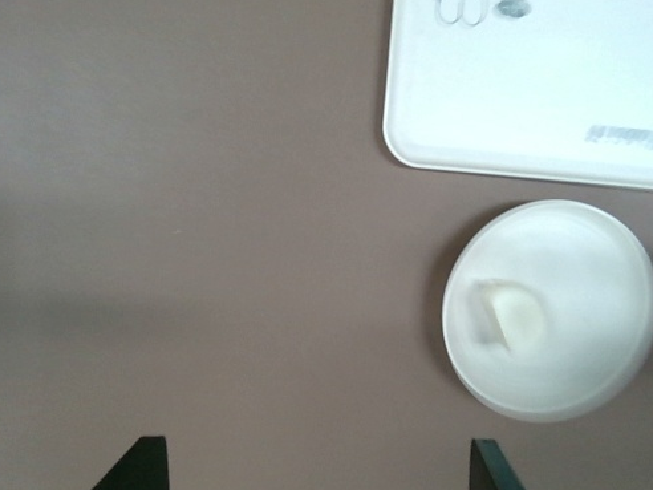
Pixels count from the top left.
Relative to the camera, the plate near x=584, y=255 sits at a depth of 0.461 metres.
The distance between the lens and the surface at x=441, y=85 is 0.441 metres.
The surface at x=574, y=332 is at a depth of 0.470 metres.
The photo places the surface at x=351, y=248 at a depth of 0.457 metres.
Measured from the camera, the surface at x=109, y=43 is 0.430 metres away.
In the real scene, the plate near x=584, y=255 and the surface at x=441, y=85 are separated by 0.202 metres, point to point.
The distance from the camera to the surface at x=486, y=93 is 0.443 metres.
